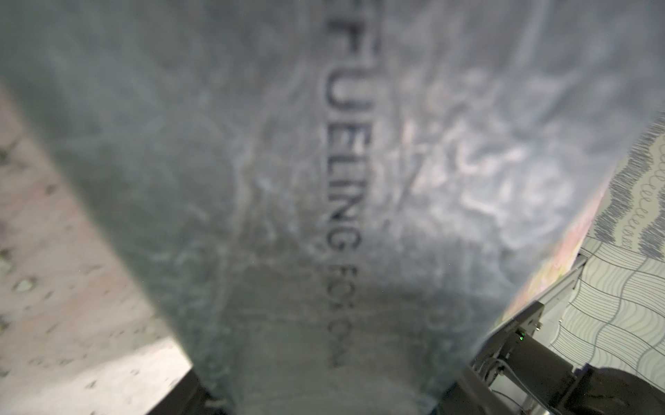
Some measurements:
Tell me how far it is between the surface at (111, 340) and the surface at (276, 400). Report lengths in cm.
6.9
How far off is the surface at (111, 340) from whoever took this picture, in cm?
8.6
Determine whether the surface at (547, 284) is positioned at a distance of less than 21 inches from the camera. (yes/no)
yes
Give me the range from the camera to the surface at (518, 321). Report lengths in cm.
33.1
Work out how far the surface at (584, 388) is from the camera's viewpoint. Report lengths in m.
0.262
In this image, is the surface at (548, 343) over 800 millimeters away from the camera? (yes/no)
no
